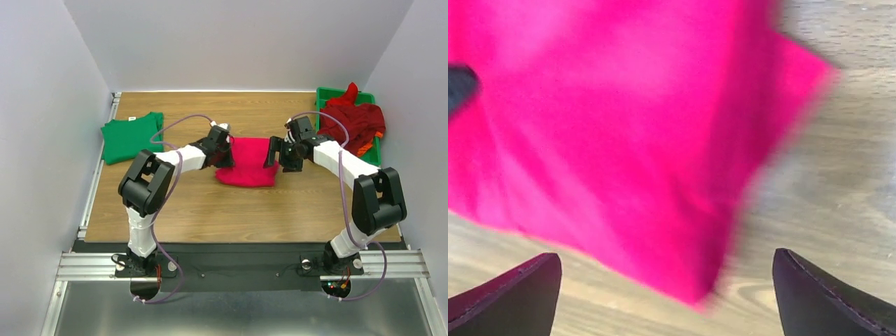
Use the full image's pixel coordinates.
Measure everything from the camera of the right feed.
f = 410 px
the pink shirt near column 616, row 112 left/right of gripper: left
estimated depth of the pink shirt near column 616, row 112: 194 mm
